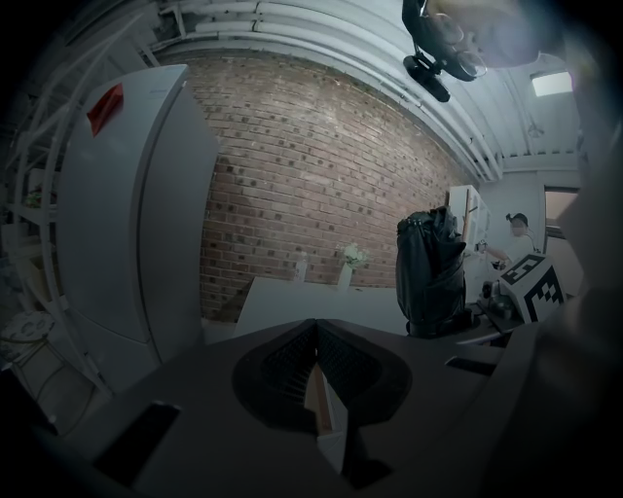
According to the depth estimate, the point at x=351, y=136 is 91.8 centimetres from the camera.
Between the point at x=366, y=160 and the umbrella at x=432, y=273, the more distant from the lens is the point at x=366, y=160.
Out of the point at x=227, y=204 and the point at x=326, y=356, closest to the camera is the point at x=326, y=356.
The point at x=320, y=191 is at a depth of 93.0 centimetres.
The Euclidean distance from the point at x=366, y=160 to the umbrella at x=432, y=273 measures 113.5 centimetres.
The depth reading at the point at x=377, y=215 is 108.0 centimetres.
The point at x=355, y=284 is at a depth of 112.3 centimetres.
